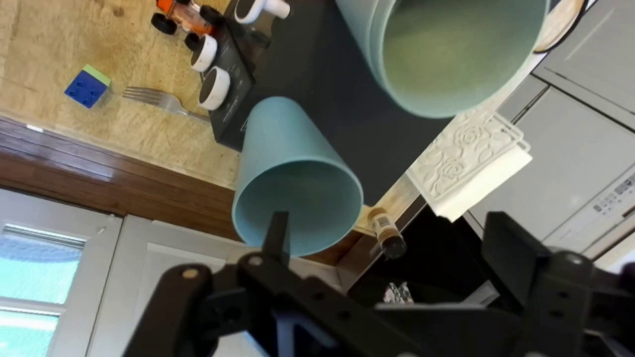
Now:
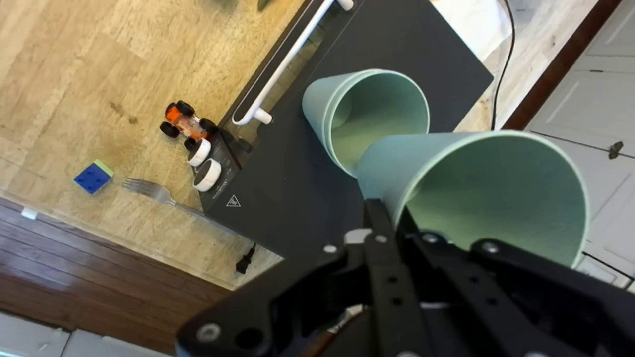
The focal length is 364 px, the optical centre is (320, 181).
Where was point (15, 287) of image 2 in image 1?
[63, 179]
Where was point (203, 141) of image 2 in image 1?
[207, 38]
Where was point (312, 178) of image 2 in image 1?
[347, 90]
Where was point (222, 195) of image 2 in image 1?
[234, 117]
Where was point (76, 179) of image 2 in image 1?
[67, 92]
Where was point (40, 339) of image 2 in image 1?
[97, 224]
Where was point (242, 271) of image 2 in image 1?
hidden
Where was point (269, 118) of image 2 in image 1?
[286, 9]
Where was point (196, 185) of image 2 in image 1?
[202, 103]
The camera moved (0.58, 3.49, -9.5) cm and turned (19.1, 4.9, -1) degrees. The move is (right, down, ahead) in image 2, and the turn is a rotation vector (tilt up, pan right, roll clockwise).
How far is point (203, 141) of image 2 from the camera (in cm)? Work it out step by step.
In image 1: (207, 38)
Lens distortion: small
Corrected for the turn = (207, 38) rotated by (-19.1, -4.9, 1) degrees = (182, 162)
Disparity in x = 182 - 203 = -21 px
Pixels from centre = 182 - 320 = -138 px
Depth = (focal length · move right - pixels from centre · move ahead) / disparity = (364 · 0.58 - (-138) · (-9.5)) / (-21) = (211.12 - 1311) / (-21) = -1099.88 / (-21) = 52.4 cm
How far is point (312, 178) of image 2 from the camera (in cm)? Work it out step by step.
In image 1: (347, 90)
Lens distortion: small
Corrected for the turn = (347, 90) rotated by (-19.1, -4.9, 1) degrees = (316, 214)
Disparity in y = 214 - 178 = 36 px
Pixels from centre = 214 - 181 = 33 px
Depth = (focal length · move down - pixels from centre · move ahead) / disparity = (364 · 3.49 - 33 · (-9.5)) / 36 = (1270.36 - (-313.5)) / 36 = 1583.86 / 36 = 44.0 cm
